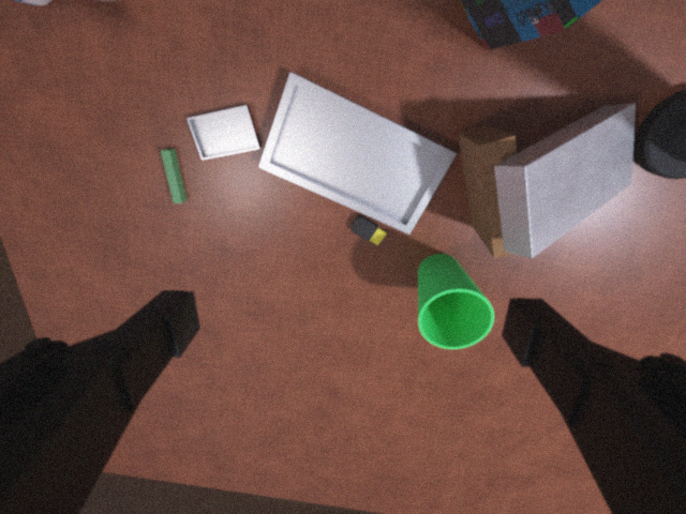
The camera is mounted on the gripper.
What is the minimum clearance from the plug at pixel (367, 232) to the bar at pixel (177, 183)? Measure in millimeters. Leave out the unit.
214
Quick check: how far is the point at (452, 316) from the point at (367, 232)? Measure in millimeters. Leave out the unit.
148
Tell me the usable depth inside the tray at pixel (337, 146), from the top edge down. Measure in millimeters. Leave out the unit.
10
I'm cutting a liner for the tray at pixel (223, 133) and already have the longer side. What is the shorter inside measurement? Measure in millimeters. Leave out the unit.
43
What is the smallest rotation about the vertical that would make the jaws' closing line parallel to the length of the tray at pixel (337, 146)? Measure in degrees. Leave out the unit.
23
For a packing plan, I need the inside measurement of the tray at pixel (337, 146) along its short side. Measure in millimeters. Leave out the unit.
89
